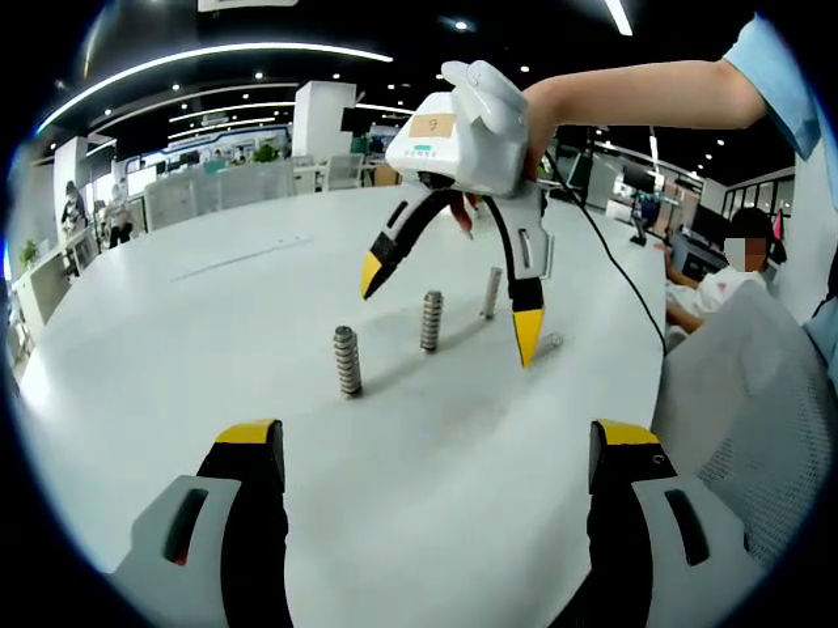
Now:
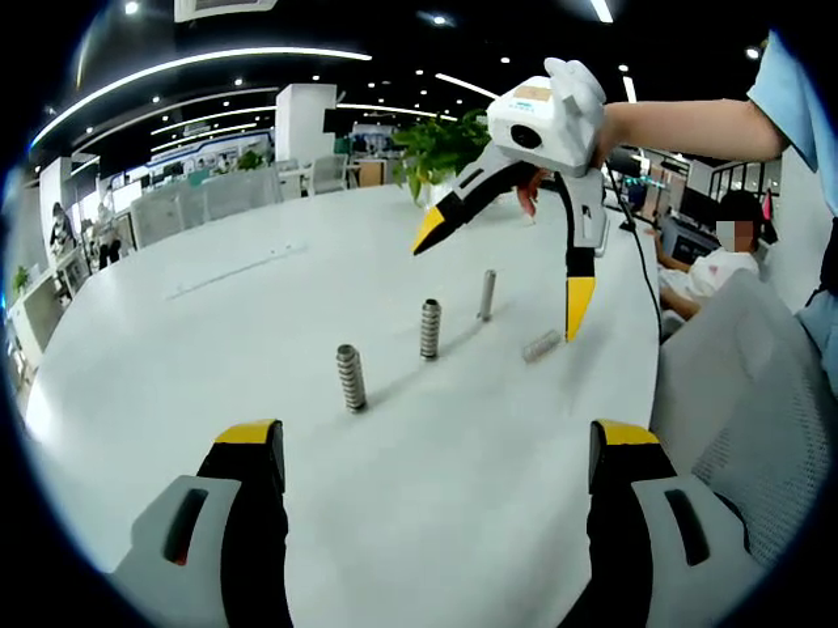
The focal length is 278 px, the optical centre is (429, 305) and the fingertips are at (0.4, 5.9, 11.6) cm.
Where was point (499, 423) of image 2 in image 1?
[495, 419]
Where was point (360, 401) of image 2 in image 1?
[356, 386]
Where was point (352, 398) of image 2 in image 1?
[348, 382]
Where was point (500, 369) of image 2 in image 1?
[500, 367]
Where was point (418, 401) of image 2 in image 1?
[416, 391]
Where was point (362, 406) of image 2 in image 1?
[357, 391]
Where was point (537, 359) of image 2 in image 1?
[538, 359]
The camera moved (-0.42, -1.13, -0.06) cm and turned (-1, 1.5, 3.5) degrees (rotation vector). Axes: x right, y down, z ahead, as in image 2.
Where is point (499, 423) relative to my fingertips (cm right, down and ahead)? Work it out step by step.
Same point in image 1: (495, 419)
Lens distortion: too large to triangulate
Depth by eye ~ 18.9 cm
Right of the camera ~ 5.2 cm
Down from the camera ~ 8.7 cm
Offset = (right, down, depth) - fingertips = (5.2, 8.7, 18.9) - (0.4, 5.9, 11.6) = (4.8, 2.8, 7.3) cm
Between the fingers? no
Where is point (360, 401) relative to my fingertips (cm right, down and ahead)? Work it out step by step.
Same point in image 1: (356, 386)
Lens distortion: too large to triangulate
Depth by eye ~ 19.0 cm
Right of the camera ~ -5.1 cm
Down from the camera ~ 6.9 cm
Offset = (right, down, depth) - fingertips = (-5.1, 6.9, 19.0) - (0.4, 5.9, 11.6) = (-5.5, 1.0, 7.4) cm
Between the fingers? no
